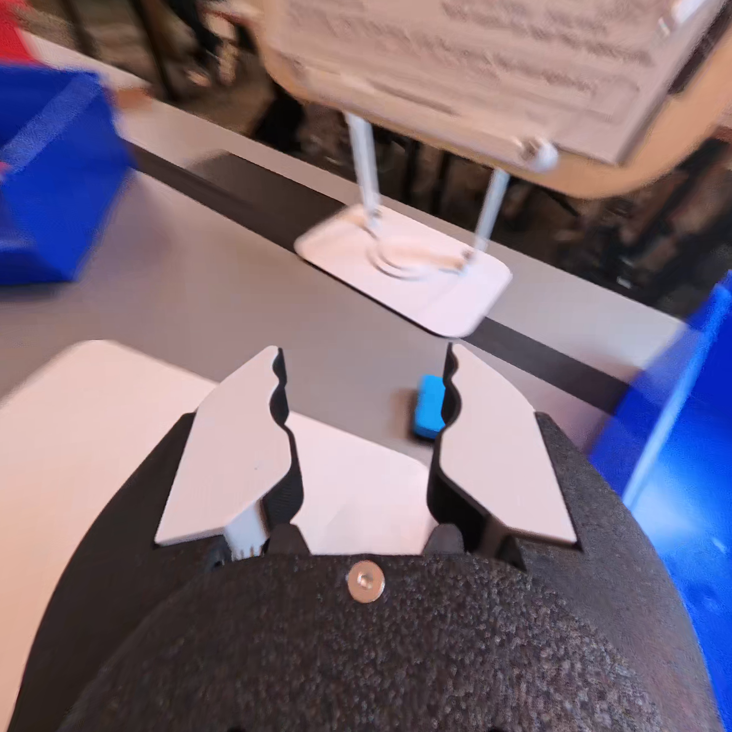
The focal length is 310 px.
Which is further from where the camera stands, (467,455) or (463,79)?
(463,79)

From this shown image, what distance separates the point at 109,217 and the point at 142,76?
380.4 centimetres

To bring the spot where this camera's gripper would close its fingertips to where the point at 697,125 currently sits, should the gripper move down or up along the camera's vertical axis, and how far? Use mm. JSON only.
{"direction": "up", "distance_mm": 122}

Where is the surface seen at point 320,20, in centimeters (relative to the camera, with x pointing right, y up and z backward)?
(-3.4, 26.1, -23.1)

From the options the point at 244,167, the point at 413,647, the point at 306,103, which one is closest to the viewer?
the point at 413,647

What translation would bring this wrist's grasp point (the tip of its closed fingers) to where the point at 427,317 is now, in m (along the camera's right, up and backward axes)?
(0.065, 0.043, -0.177)

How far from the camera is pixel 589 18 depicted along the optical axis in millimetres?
167

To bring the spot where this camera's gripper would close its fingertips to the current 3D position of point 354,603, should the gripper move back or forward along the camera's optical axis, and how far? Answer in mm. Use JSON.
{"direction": "back", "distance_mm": 97}

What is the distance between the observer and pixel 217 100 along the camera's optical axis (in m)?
2.750

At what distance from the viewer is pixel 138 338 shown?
0.907ft

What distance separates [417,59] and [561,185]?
0.433 ft

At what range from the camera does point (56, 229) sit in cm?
28.6

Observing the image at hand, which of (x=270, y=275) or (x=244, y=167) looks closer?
(x=270, y=275)

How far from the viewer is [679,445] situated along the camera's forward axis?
26.0 cm

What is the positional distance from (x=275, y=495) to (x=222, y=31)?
583.9 centimetres

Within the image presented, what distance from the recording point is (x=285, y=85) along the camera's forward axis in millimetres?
272

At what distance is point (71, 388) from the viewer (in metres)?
0.242

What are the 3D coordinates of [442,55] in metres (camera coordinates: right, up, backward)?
(0.051, 0.207, -0.205)

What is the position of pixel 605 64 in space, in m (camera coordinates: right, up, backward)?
(0.134, 0.168, -0.171)

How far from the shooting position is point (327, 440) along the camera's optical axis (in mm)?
236

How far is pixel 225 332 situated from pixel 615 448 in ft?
1.048

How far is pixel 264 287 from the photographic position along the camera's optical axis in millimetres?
330

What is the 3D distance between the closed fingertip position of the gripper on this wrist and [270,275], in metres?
0.244

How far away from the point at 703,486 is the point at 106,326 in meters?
0.519

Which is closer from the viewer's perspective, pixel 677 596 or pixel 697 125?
pixel 677 596

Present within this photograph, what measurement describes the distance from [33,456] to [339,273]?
0.960ft

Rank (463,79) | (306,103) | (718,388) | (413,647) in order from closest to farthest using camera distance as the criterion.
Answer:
1. (413,647)
2. (463,79)
3. (718,388)
4. (306,103)
